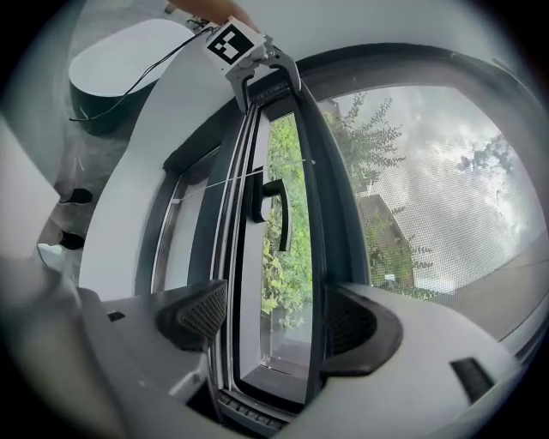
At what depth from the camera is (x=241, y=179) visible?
8.46 inches

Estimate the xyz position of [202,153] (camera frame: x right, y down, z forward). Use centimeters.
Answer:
(-33.7, -31.0, 54.8)

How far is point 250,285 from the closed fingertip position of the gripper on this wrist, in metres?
0.092

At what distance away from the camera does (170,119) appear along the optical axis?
36.3 cm

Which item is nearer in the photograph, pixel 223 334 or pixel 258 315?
pixel 223 334

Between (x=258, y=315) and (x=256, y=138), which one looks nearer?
(x=258, y=315)

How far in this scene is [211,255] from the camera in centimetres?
15.6

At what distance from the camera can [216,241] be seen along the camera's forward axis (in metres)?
0.166

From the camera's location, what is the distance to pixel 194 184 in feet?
2.236

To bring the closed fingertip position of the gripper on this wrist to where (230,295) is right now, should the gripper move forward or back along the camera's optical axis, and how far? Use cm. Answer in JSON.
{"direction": "forward", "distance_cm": 4.4}

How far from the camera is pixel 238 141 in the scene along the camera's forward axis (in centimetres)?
23.7

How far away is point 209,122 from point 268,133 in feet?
0.867

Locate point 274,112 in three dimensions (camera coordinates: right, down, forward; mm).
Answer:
(4, -336, 348)

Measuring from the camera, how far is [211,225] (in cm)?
18.2

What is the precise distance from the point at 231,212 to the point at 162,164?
749mm

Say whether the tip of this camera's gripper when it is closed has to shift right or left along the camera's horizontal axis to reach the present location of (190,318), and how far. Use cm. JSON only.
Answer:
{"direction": "left", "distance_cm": 3.1}

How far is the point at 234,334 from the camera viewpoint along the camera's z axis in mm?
137

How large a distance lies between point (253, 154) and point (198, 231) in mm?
187

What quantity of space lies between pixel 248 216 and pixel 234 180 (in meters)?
0.065

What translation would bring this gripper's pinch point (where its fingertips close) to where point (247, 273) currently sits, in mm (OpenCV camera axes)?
(-30, 29, 74)

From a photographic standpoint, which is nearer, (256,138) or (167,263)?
(256,138)

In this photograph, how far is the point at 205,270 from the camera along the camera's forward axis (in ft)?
0.507

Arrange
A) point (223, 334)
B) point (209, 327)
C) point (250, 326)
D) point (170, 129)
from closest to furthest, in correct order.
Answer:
point (209, 327) → point (223, 334) → point (250, 326) → point (170, 129)

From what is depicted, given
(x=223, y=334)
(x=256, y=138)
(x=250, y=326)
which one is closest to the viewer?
(x=223, y=334)

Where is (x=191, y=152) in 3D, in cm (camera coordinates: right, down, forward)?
(-39.1, -31.9, 53.2)

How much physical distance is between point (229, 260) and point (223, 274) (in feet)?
0.067

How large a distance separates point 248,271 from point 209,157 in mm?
592
